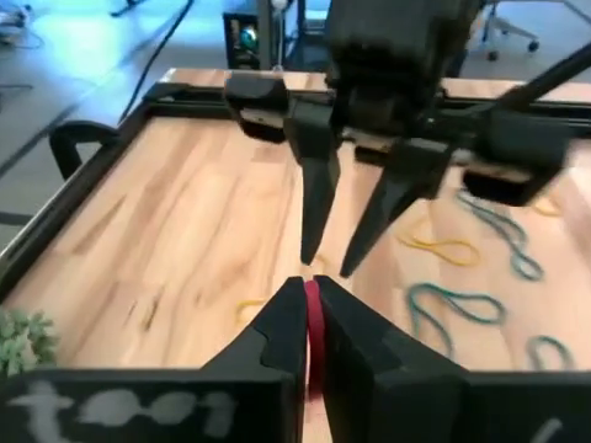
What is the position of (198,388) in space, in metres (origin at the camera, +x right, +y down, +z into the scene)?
(-0.008, 0.015, 0.034)

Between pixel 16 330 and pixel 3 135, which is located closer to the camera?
pixel 16 330

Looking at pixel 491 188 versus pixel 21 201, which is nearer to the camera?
pixel 491 188

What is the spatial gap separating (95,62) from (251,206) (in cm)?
315.6

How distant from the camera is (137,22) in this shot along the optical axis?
365.9 cm

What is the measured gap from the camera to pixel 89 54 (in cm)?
308.6

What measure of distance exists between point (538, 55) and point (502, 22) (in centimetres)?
53.8

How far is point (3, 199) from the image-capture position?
174.9cm

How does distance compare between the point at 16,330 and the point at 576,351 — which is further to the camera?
the point at 576,351

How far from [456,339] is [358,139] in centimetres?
19.7

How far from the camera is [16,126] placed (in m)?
2.256

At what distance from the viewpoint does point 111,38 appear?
3351 mm

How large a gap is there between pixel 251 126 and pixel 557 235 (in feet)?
1.130

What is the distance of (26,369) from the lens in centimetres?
26.1

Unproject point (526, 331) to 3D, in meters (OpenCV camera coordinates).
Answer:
(0.192, 0.092, 0.339)

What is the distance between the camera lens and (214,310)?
35.2 cm

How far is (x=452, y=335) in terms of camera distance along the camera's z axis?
335 mm
